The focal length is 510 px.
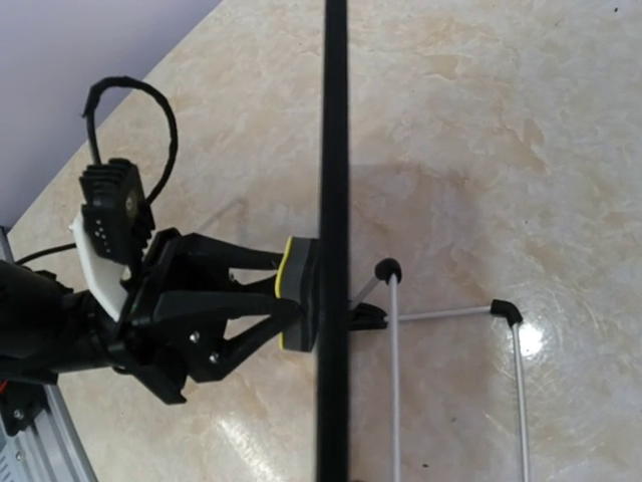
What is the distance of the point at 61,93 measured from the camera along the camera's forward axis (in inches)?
24.76

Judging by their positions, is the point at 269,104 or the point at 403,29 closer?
the point at 403,29

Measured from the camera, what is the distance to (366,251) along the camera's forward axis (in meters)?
0.418

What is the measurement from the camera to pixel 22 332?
283mm

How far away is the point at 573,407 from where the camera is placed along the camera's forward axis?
312mm

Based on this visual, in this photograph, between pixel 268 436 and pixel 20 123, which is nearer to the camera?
pixel 268 436

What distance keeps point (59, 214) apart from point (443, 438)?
0.529 meters

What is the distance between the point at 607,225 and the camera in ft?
1.128

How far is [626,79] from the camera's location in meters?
0.374

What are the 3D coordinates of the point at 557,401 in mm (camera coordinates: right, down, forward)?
(163, 108, 318)

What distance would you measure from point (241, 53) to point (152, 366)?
414mm

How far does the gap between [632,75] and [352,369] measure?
332 mm

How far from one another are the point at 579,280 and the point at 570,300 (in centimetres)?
1.6

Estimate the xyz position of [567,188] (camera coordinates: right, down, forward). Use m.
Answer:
(0.192, -0.040, 0.366)

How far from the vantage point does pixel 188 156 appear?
0.548 metres

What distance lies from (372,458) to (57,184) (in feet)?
1.760

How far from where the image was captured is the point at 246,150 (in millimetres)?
515

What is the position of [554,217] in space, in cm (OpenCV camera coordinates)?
(17.9, -1.8, 36.3)

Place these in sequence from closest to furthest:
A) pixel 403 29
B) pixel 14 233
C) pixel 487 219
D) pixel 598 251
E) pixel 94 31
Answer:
pixel 598 251 → pixel 487 219 → pixel 403 29 → pixel 94 31 → pixel 14 233

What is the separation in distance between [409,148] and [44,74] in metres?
0.480

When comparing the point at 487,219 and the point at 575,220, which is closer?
the point at 575,220

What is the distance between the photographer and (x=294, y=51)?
54.1cm

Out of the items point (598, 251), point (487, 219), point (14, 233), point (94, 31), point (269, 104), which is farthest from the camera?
point (14, 233)
